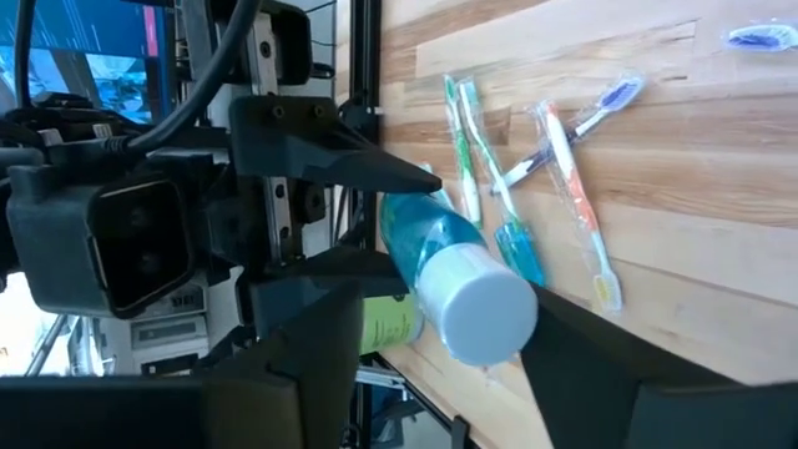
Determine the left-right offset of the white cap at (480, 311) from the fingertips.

Right: 0.007 meters.

